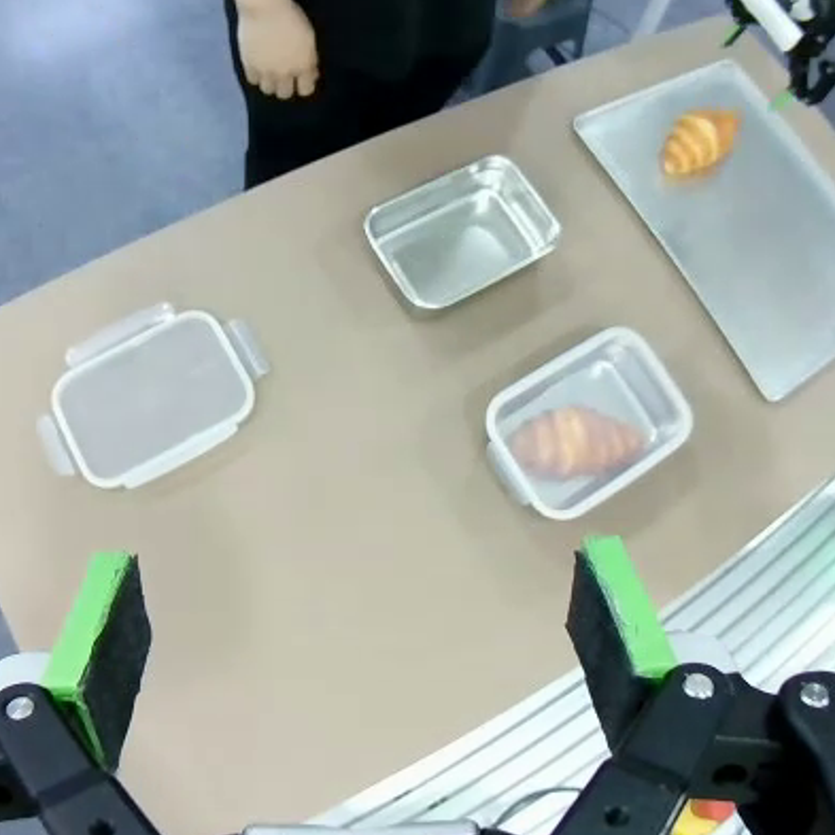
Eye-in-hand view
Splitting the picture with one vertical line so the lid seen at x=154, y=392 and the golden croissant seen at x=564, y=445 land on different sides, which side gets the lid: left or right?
Left
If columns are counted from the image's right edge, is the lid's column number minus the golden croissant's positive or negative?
Positive
